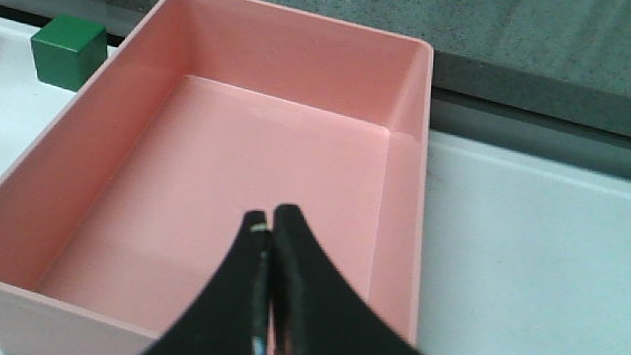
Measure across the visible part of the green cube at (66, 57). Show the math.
Real size ≈ 6.8 cm
Edges: (59, 86), (76, 18)
Size in the image = √((76 - 59)² + (86 - 18)²) = 70 px
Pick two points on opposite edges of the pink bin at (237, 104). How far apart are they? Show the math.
Real size ≈ 25.2 cm
Edges: (5, 174), (422, 198)
Size in the image = √((422 - 5)² + (198 - 174)²) = 418 px
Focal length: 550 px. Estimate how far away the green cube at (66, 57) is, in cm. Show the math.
Depth = focal length × real size / size in the image = 550 × 6.8 / 70 = 53.4 cm
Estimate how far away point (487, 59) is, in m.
0.49
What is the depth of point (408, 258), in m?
0.33
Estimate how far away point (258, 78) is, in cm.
54.2
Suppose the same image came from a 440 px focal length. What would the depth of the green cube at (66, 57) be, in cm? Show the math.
Depth = focal length × real size / size in the image = 440 × 6.8 / 70 = 42.7 cm
